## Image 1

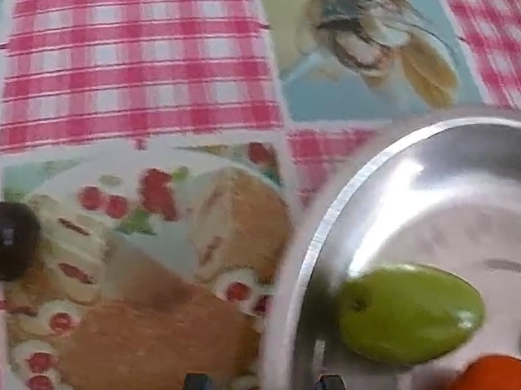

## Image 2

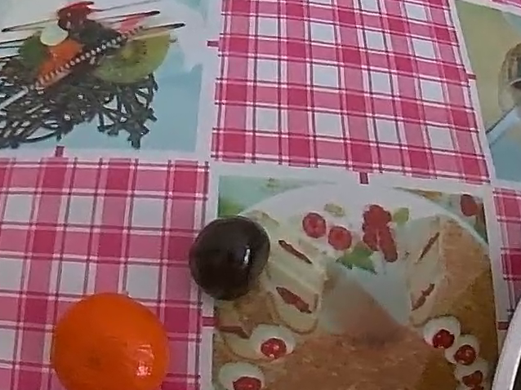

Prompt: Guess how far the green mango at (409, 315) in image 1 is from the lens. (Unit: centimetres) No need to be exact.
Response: I'd estimate 16 cm.

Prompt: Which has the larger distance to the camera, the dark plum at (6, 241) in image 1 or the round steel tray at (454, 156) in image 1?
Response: The round steel tray is farther.

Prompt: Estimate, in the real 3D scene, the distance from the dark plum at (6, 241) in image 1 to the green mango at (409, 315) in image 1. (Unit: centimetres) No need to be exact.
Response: They're about 14 cm apart.

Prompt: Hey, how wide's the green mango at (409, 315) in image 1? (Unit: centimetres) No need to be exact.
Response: Probably around 3 cm.

